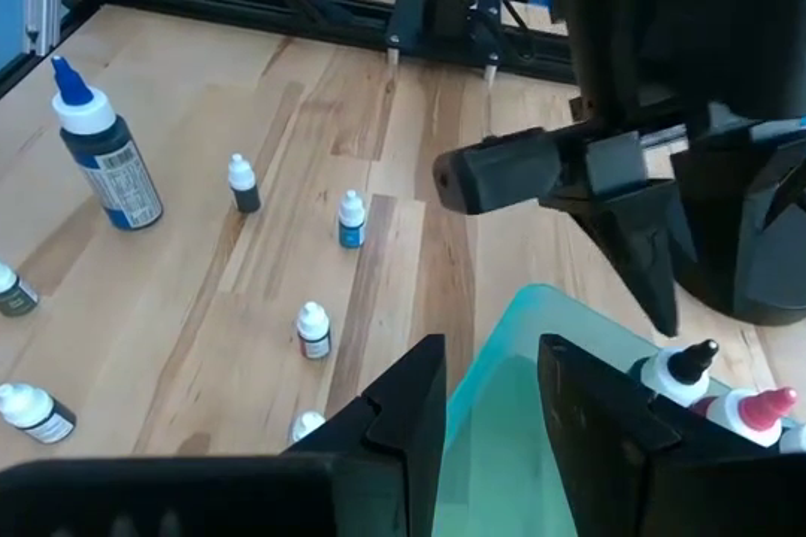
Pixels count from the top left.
Prompt: If I put my fingers on the right side of the white cap at (242, 181), from the camera's view, are they between the white cap at (242, 181) and the small white bottle at (33, 412)?
Response: no

Prompt: If the camera panned left, would the red cap at (763, 409)'s distance from the centre of the view grow?
Response: yes

Prompt: If a sensor reports each object's distance from the lens in meters, which reading would be lower, the white cap at (242, 181) or the small white bottle at (33, 412)?
Response: the small white bottle

Prompt: Cropping away the half of the image with the small white bottle at (33, 412), which half would be kept, left or right?
Response: right

Prompt: In this photo, which way should my eyes move to go from the white cap at (242, 181) to the red cap at (763, 409), left or right?
Response: right

